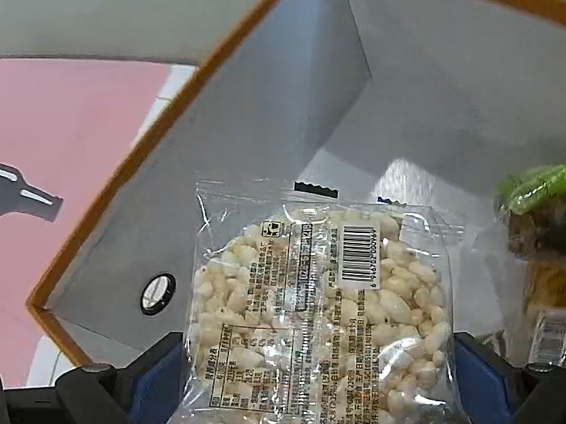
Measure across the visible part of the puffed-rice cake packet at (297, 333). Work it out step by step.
Physical size: about 6.6 cm
Edges: (184, 331), (450, 336)
Apparent size = sqrt((450 - 184)^2 + (336 - 331)^2) = 266 px
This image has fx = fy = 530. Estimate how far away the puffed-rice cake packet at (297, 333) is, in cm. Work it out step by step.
Depth = focal length * physical size / apparent size = 530 * 6.6 / 266 = 13.2 cm
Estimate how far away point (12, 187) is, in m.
0.365
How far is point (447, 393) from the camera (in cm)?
11.9
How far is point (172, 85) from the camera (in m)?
0.359
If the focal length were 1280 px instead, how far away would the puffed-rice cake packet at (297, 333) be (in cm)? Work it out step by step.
Depth = focal length * physical size / apparent size = 1280 * 6.6 / 266 = 31.8 cm
